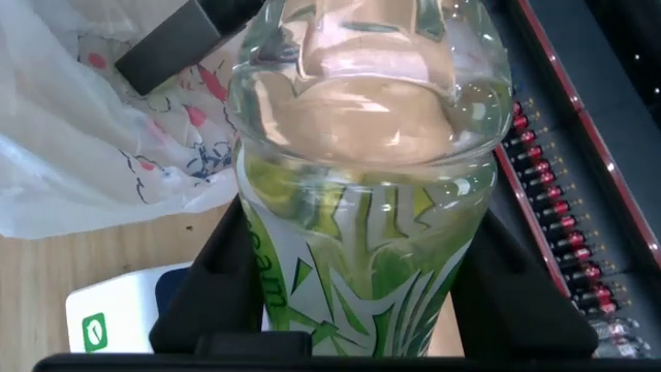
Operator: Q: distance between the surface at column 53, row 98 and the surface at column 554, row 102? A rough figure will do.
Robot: 6 ft
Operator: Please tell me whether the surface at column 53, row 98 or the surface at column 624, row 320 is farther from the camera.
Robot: the surface at column 624, row 320
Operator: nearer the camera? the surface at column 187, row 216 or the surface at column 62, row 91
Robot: the surface at column 62, row 91
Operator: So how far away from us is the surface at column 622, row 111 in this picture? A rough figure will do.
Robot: 5 ft
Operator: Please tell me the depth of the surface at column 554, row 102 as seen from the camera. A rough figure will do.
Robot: 5 ft
